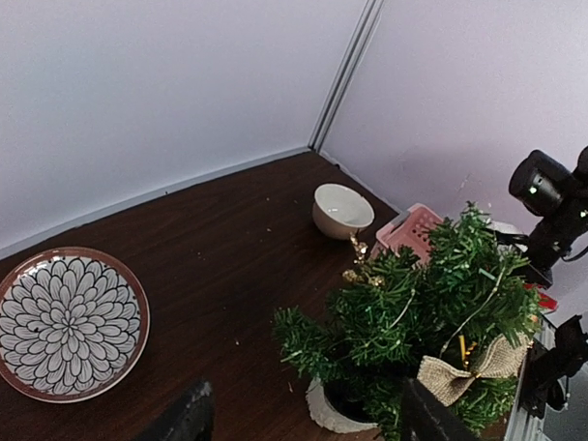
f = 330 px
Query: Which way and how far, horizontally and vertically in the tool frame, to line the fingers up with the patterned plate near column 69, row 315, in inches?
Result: 11.3 inches left, 5.5 inches down
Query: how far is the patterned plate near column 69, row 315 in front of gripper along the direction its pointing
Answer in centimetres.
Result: 17.7 centimetres
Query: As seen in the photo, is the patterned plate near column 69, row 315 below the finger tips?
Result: no
